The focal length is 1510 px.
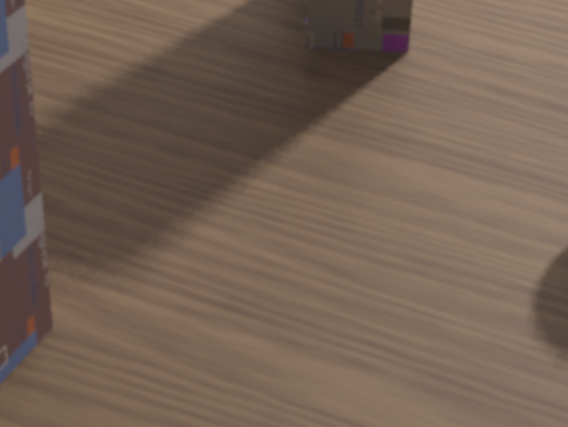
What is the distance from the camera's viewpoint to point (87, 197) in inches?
29.34

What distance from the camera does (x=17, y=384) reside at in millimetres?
640

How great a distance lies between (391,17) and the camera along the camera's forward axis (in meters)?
0.850

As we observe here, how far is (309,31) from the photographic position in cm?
85.7

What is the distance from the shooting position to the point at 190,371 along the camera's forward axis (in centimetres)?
64.8

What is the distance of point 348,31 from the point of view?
857mm
